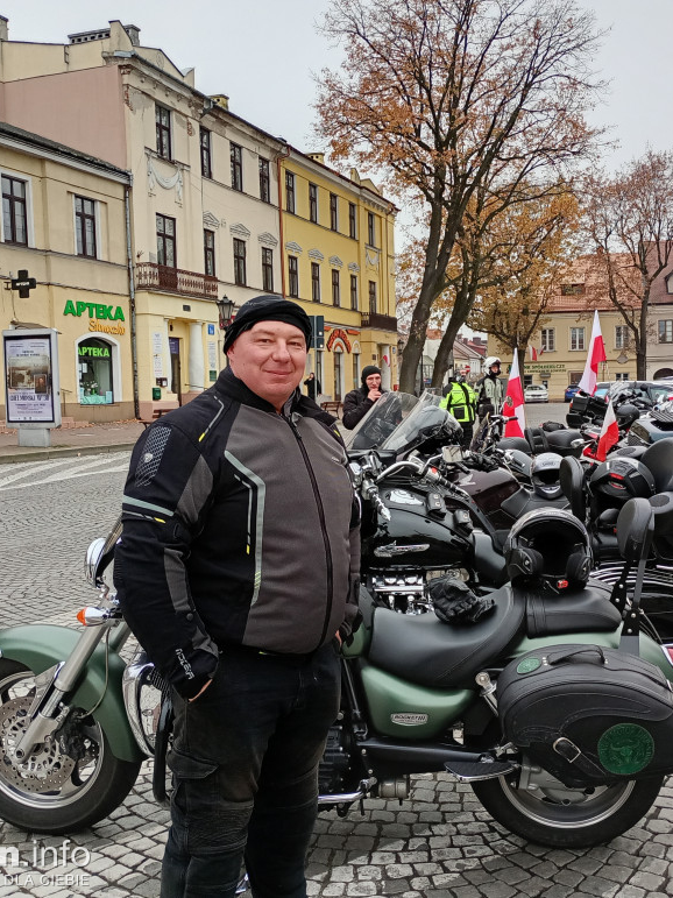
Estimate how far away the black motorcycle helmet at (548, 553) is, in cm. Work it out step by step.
Edge pixels: (504, 551), (591, 551)
Real span: about 31.1 cm
Span in pixels = 591 - 504 = 87 px
Focal length: about 870 px
Depth = focal length * real span / span in pixels = 870 * 31.1 / 87 = 311.0 cm
